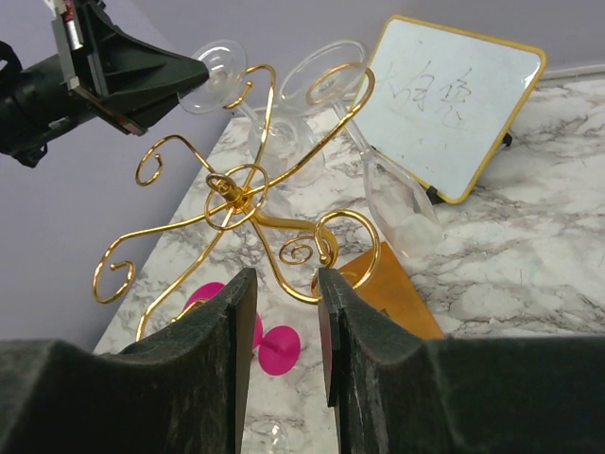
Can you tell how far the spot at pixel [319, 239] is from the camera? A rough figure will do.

Its depth is about 329 millimetres.

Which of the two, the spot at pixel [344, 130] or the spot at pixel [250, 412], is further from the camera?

I'd go with the spot at pixel [344, 130].

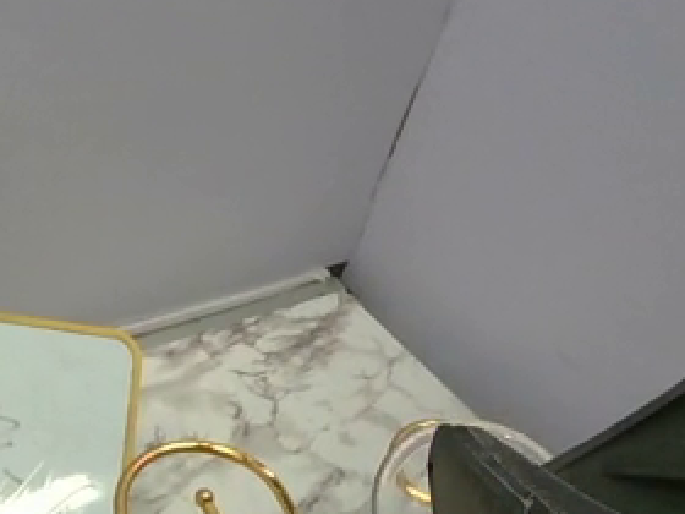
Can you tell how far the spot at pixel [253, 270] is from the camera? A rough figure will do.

Its depth is about 944 millimetres.

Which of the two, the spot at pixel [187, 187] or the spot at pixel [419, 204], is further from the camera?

I'd go with the spot at pixel [419, 204].

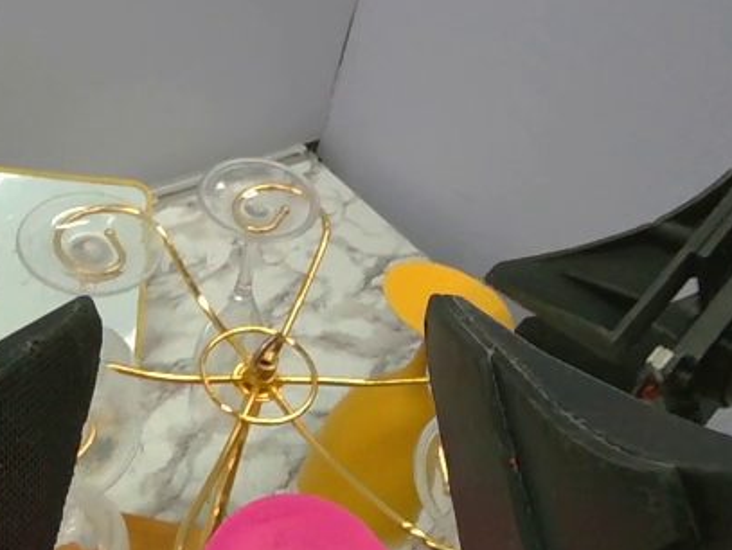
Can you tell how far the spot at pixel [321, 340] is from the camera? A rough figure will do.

Its depth is about 794 millimetres.

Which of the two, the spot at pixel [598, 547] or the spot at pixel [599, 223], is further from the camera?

I'd go with the spot at pixel [599, 223].

